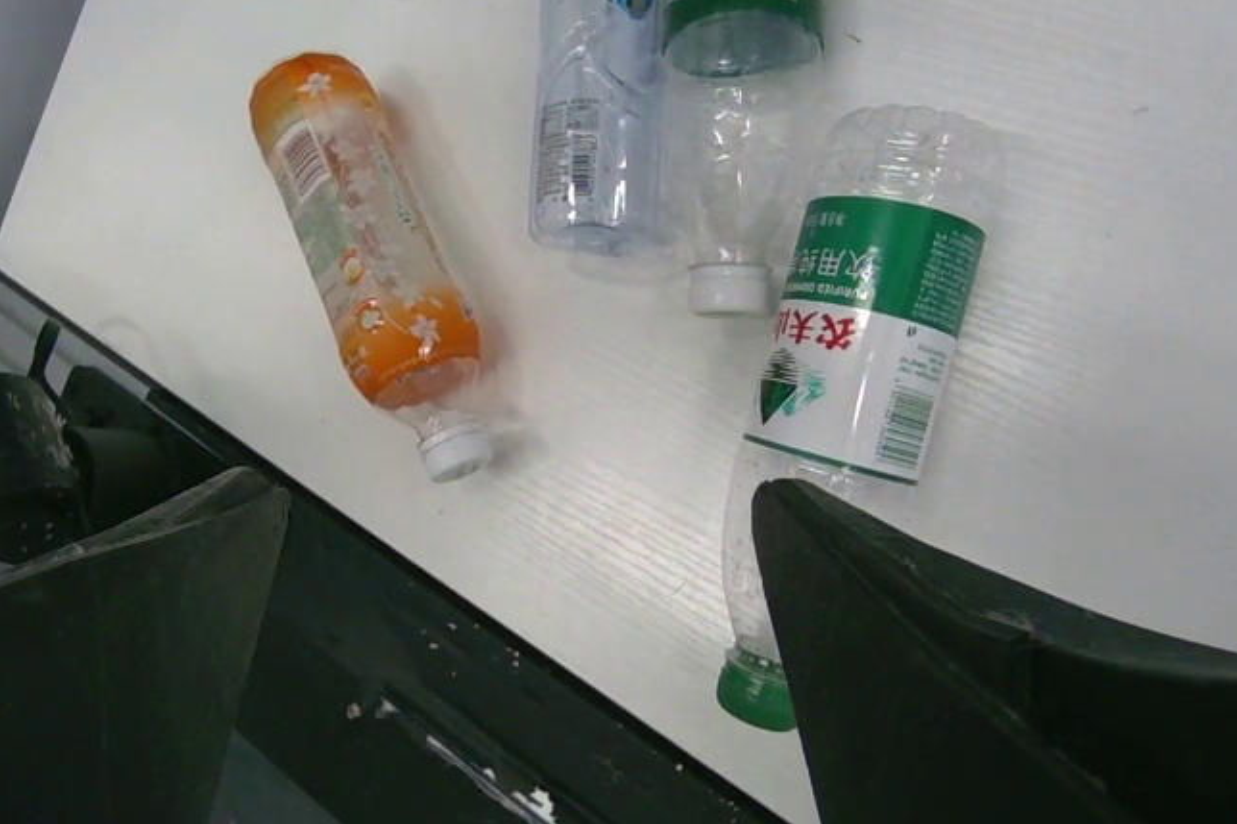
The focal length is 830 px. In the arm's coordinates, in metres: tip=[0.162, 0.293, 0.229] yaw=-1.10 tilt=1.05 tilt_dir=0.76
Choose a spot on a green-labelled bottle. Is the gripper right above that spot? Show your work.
Green-labelled bottle: pixel (857, 339)
Spot straight below the gripper: (755, 486)
Error right in the picture ~ 0.047 m
Error up in the picture ~ 0.049 m
Picture right, in the arm's axes = (cos(yaw), sin(yaw)) = (cos(-1.10), sin(-1.10)) = (0.454, -0.891)
Picture up, in the arm's axes = (-sin(yaw), cos(yaw)) = (0.891, 0.454)
Move = error right * picture right + error up * picture up = 0.047 * (0.454, -0.891) + 0.049 * (0.891, 0.454) = (0.065, -0.020) m
Goal = tip + move = (0.162, 0.293) + (0.065, -0.020) = (0.227, 0.273) m
Length of the move = sqrt(0.065**2 + (-0.020)**2) = 0.068 m
Lined up (within 0.02 m)? 0.068 >= 0.02, so no
